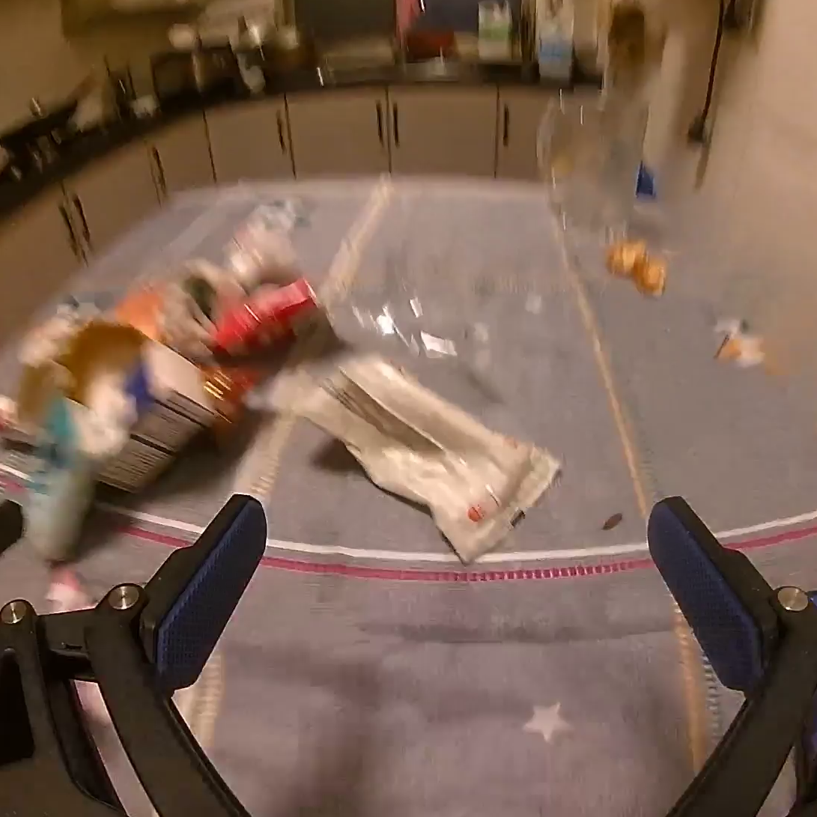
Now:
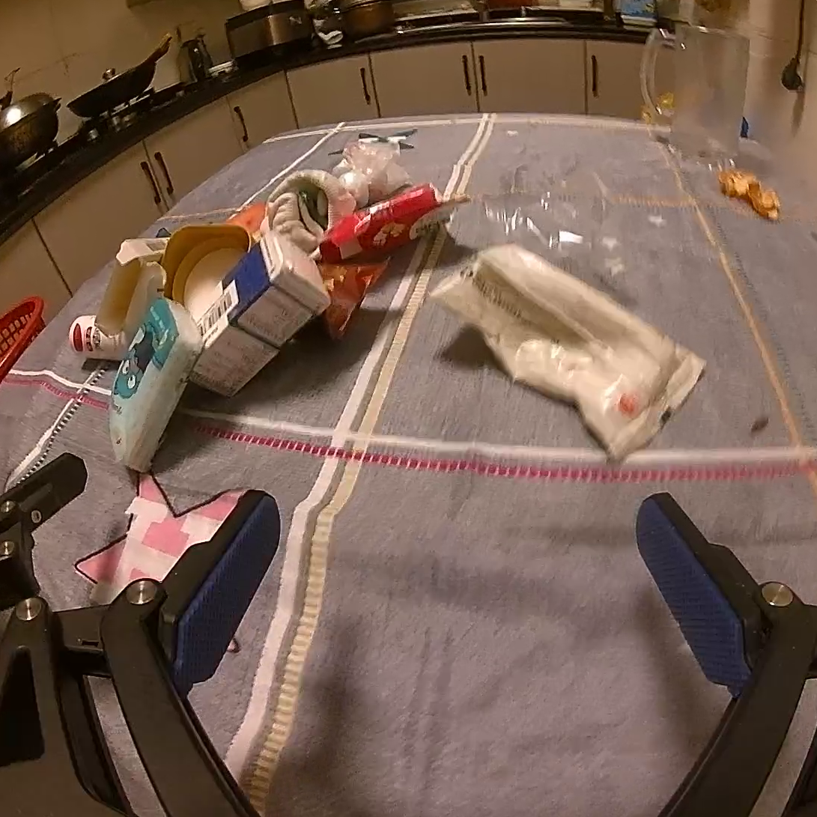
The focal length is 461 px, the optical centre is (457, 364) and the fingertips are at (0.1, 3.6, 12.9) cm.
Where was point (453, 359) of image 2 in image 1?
[322, 464]
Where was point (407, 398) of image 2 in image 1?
[282, 502]
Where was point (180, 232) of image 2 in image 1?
[80, 326]
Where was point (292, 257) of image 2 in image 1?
[177, 371]
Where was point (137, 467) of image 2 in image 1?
[54, 557]
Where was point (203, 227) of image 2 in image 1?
[103, 321]
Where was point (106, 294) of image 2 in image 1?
[16, 383]
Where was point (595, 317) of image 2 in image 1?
[448, 430]
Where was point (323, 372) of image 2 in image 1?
[211, 473]
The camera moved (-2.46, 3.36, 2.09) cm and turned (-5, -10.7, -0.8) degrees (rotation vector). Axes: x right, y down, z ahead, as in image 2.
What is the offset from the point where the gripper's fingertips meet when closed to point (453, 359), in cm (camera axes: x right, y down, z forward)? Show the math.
In image 1: (322, 464)
Lens distortion: too large to triangulate
Depth ≈ 22.5 cm
Right of the camera = (x - centre x) * depth / focal length = (453 - 457) * 22.5 / 461 = -0.2 cm
Down from the camera = (y - centre y) * depth / focal length = (359 - 364) * 22.5 / 461 = -0.2 cm
Offset = (right, down, depth) - fingertips = (-0.2, -0.2, 22.5) - (0.1, 3.6, 12.9) = (-0.3, -3.8, 9.6) cm
Between the fingers? no
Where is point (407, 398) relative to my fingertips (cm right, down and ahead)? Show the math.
In image 1: (282, 502)
Lens distortion: too large to triangulate
Depth ≈ 20.9 cm
Right of the camera = (x - centre x) * depth / focal length = (407 - 457) * 20.9 / 461 = -2.3 cm
Down from the camera = (y - centre y) * depth / focal length = (398 - 364) * 20.9 / 461 = 1.5 cm
Offset = (right, down, depth) - fingertips = (-2.3, 1.5, 20.9) - (0.1, 3.6, 12.9) = (-2.4, -2.1, 8.0) cm
Between the fingers? no
